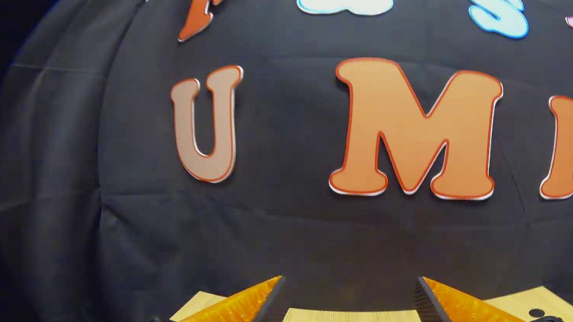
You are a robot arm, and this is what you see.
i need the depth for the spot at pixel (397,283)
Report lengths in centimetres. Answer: 48.6 centimetres
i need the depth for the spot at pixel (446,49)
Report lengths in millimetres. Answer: 431 millimetres
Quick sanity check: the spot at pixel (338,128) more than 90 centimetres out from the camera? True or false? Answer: false
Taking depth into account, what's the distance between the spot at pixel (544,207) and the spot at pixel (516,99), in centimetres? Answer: 34.4 centimetres
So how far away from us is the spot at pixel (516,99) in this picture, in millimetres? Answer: 379 millimetres
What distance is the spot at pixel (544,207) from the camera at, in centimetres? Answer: 36.3 centimetres
